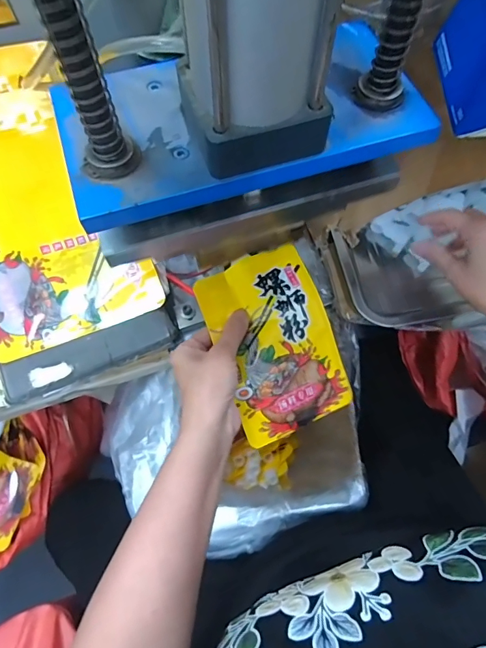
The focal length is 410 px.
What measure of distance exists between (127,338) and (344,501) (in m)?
0.315

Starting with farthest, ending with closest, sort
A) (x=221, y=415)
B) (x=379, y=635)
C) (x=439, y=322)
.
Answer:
1. (x=439, y=322)
2. (x=221, y=415)
3. (x=379, y=635)

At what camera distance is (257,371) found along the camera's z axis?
0.383 m

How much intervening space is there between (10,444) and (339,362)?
0.509 metres

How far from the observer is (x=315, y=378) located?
0.401 meters

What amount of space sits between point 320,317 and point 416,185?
17.3cm

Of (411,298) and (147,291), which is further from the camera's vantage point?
(411,298)

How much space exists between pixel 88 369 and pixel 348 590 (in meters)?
0.296

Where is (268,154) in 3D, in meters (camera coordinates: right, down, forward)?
(0.015, -0.100, 0.243)

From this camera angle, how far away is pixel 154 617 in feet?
0.909

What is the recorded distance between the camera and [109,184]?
0.244m

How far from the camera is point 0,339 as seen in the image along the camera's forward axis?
40.8 centimetres

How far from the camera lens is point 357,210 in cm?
46.0

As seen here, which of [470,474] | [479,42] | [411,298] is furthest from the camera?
[470,474]

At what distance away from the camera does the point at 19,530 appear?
0.566 m

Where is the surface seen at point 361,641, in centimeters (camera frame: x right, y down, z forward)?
(6.3, 16.7, 21.5)

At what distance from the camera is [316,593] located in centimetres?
24.5

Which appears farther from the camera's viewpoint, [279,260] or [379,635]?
[279,260]

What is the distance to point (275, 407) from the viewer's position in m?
0.384

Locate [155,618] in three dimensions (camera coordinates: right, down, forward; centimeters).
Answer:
(-5.9, 20.0, 27.7)

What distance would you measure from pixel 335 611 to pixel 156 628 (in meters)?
0.128

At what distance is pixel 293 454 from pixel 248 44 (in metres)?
0.648

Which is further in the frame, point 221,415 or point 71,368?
point 71,368
